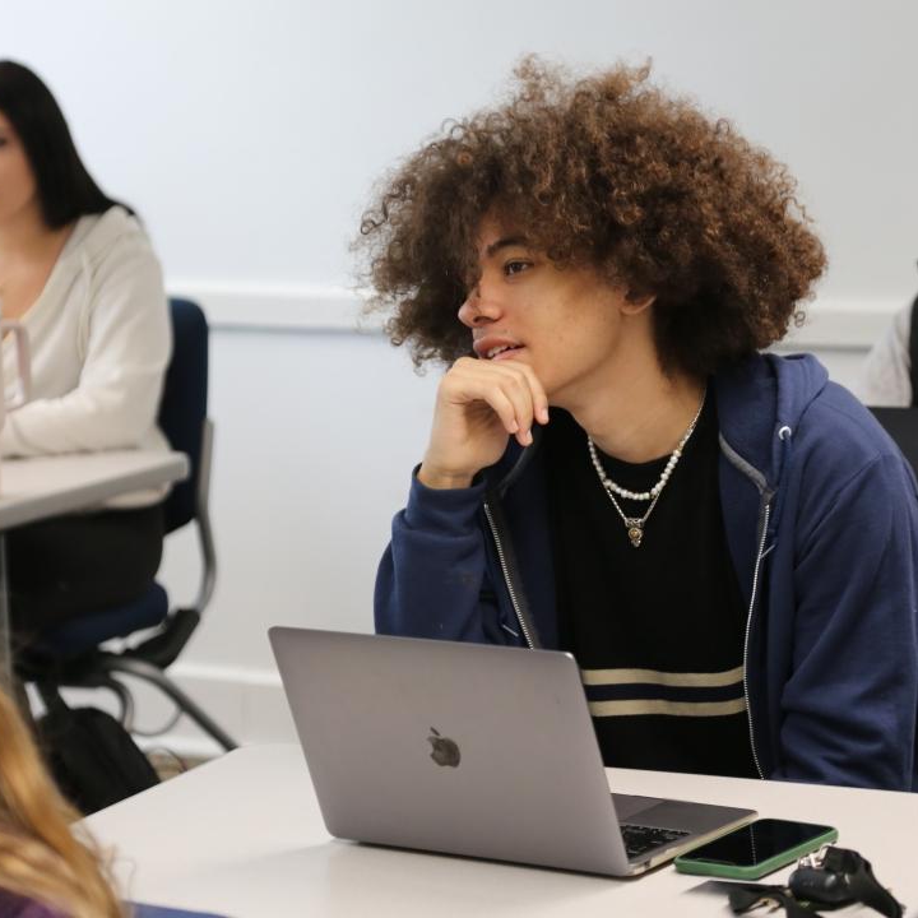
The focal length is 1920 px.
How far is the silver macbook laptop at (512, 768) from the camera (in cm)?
143.8
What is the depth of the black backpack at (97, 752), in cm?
300.2
